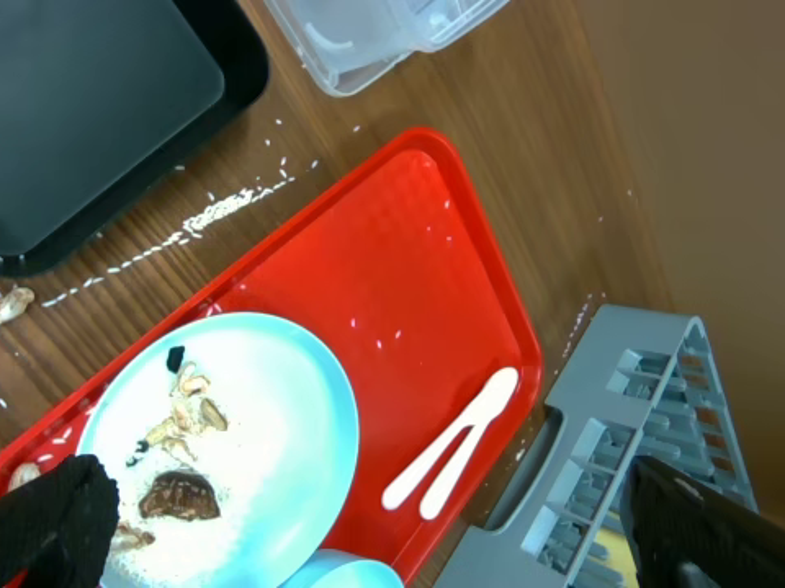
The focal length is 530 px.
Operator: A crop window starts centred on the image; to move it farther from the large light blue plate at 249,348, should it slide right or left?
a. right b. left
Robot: a
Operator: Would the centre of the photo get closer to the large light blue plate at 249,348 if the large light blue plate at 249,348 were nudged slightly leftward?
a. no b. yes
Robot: a
